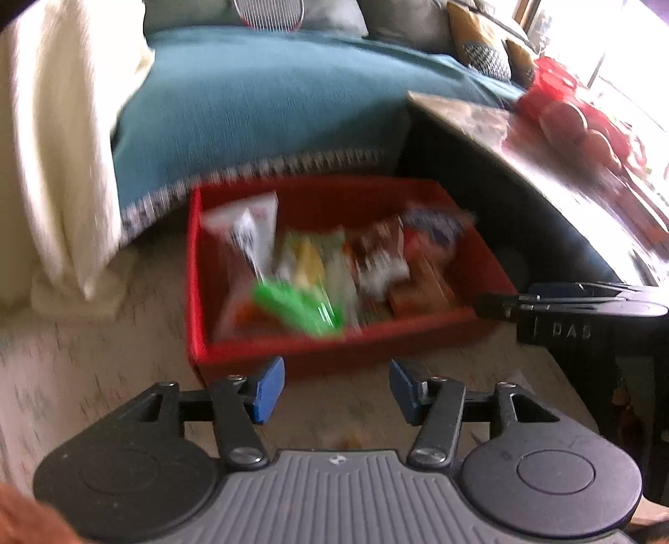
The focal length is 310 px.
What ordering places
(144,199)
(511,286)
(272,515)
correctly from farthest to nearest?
(511,286) → (144,199) → (272,515)

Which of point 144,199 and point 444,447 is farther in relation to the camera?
point 144,199

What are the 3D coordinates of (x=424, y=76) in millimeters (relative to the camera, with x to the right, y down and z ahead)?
(150, -365, 427)

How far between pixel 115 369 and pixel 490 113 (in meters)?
0.64

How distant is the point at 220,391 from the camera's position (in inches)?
3.49

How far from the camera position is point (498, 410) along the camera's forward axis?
0.249 ft

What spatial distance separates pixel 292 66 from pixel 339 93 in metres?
0.07

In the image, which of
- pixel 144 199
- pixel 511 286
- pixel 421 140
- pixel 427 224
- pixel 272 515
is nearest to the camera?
pixel 272 515

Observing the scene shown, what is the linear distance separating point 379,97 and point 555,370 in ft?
1.36

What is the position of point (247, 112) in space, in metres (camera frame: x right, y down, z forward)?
(-0.087, -0.173, 0.259)

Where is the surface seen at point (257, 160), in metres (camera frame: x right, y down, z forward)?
(-0.081, -0.133, 0.292)

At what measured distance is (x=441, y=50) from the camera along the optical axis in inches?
36.82

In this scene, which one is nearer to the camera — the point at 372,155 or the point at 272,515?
the point at 272,515

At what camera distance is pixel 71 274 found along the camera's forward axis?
0.20 m

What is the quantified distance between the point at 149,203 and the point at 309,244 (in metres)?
0.16

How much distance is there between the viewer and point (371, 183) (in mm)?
325

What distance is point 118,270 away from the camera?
0.26 m

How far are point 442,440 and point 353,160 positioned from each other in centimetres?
37.5

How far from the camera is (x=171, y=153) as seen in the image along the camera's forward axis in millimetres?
232

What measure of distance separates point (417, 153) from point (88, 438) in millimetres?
450

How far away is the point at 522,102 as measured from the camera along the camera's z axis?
0.56 metres

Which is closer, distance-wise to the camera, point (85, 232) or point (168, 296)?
point (85, 232)

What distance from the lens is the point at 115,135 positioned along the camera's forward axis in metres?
0.23
